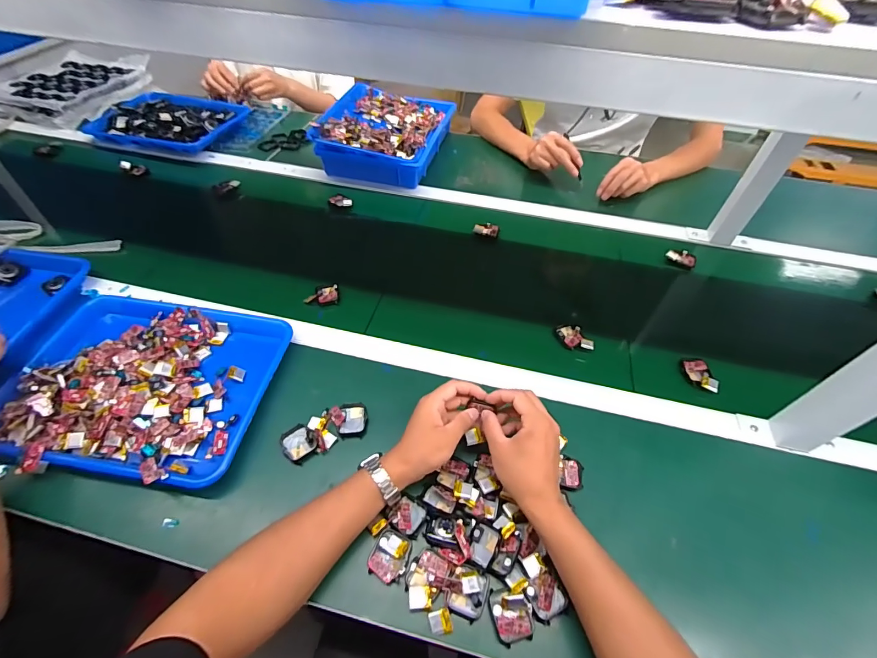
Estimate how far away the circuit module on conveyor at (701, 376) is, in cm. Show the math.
Edge pixels: (690, 358), (714, 393)
Real size: about 6.3 cm
Apparent size = sqrt((714 - 690)^2 + (393 - 358)^2) = 42 px
Focal length: about 400 px
Distance = focal length * real size / apparent size = 400 * 6.3 / 42 = 60.0 cm
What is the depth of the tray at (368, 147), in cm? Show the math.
Edge pixels: (312, 125), (437, 152)
Real size: about 31.4 cm
Apparent size = sqrt((437 - 312)^2 + (152 - 125)^2) = 128 px
Distance = focal length * real size / apparent size = 400 * 31.4 / 128 = 98.1 cm
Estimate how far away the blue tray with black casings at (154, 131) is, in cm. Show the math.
Edge pixels: (80, 129), (250, 111)
Real size: about 43.9 cm
Apparent size = sqrt((250 - 80)^2 + (129 - 111)^2) = 171 px
Distance = focal length * real size / apparent size = 400 * 43.9 / 171 = 102.7 cm
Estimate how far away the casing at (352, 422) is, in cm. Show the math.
Edge pixels: (352, 403), (352, 437)
Real size: about 4.5 cm
Apparent size = 437 - 403 = 34 px
Distance = focal length * real size / apparent size = 400 * 4.5 / 34 = 52.9 cm
